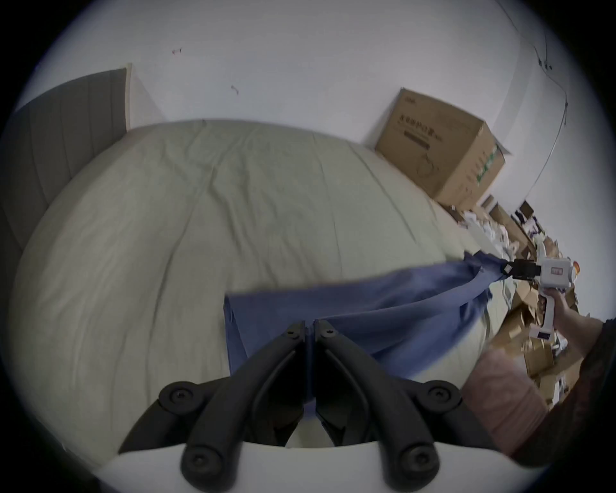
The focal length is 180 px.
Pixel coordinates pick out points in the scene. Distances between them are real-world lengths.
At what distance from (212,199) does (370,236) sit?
0.307m

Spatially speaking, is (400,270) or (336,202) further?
(336,202)

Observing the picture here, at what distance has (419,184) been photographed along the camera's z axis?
0.800 m

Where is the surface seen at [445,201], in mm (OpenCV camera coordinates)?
(718, -239, 759)

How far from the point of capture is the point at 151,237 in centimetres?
20.5

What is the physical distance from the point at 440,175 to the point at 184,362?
1.040m

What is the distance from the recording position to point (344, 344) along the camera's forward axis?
7.8 cm

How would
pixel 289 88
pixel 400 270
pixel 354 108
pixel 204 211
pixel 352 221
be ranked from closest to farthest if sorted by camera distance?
pixel 204 211
pixel 400 270
pixel 352 221
pixel 289 88
pixel 354 108

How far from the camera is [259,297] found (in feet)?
0.654

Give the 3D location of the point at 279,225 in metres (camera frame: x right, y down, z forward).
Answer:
(-0.047, -0.036, 0.295)

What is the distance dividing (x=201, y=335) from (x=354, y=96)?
1.204 meters

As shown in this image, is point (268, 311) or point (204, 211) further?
point (204, 211)

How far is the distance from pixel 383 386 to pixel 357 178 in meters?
0.580

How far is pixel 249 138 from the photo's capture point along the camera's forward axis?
54.9cm

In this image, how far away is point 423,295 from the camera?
0.271 metres

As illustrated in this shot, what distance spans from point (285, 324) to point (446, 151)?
3.182 ft

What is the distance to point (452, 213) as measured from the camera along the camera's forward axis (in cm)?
72.8

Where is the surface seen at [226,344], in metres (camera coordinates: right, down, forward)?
(-0.083, 0.099, 0.157)

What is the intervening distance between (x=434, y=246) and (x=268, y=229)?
16.84 inches

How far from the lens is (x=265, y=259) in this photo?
0.242m

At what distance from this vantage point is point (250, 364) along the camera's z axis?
0.209ft

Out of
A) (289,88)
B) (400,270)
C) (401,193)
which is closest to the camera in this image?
(400,270)
